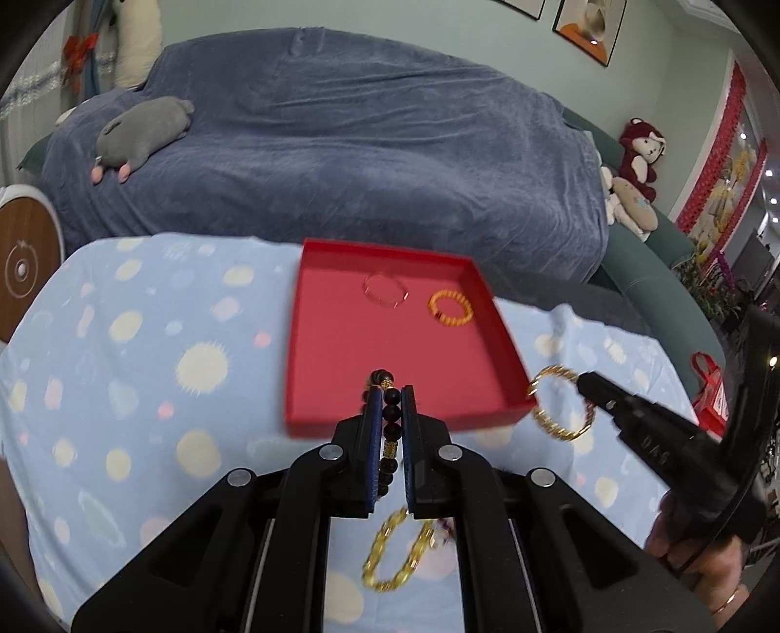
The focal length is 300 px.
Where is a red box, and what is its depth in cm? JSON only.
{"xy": [467, 374], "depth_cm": 33.7}
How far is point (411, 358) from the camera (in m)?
0.34
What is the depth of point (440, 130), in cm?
100.9
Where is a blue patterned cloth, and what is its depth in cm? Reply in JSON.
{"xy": [142, 372], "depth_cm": 23.5}
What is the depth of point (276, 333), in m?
0.32
